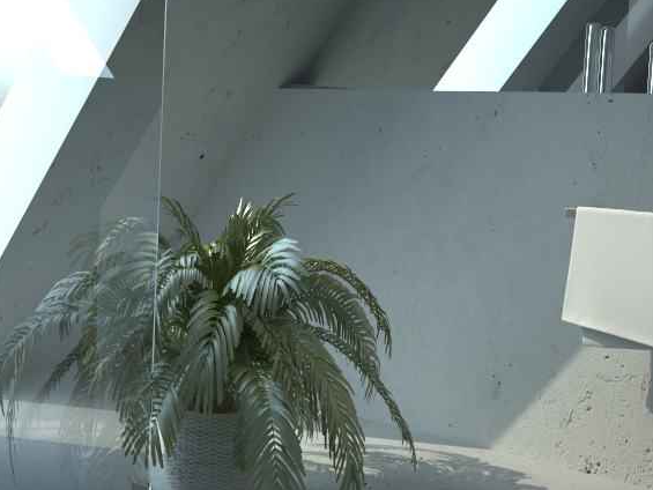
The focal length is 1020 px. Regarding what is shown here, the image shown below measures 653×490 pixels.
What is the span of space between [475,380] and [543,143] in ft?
2.79

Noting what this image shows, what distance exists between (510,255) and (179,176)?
4.37 feet

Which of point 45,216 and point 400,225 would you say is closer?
point 45,216

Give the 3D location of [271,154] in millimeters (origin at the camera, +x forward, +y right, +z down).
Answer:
(4056, -221, -361)

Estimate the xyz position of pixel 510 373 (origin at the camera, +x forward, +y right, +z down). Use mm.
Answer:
(3533, 620, 434)

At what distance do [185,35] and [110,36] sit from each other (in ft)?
7.44

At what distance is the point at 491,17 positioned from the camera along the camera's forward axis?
361 cm

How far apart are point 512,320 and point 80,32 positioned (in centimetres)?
266

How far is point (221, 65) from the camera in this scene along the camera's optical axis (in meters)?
3.66

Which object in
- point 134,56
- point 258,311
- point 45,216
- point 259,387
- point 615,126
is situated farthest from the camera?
point 615,126

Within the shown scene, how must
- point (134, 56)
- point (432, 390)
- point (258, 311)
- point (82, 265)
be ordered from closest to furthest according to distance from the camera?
point (82, 265) → point (134, 56) → point (258, 311) → point (432, 390)

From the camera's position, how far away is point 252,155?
411 cm

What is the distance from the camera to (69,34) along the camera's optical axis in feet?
3.31

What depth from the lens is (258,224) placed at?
283 centimetres

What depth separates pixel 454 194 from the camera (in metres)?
3.61

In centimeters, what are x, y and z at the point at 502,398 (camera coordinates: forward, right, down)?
(356, 60, 52)

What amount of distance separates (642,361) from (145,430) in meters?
2.09

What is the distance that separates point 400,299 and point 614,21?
121 cm

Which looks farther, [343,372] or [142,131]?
[343,372]

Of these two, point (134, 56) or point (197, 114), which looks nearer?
point (134, 56)

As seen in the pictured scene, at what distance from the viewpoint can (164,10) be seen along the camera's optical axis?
5.21 feet

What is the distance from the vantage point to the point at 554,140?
3.39 meters

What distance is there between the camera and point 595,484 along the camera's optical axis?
3.29 metres
